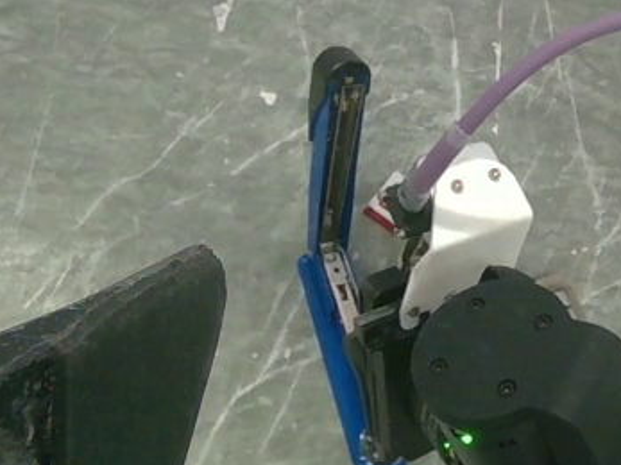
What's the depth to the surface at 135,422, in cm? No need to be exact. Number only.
12
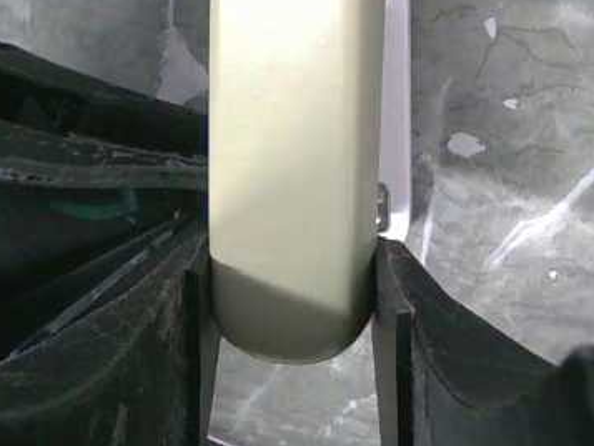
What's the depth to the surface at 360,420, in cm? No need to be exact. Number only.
23
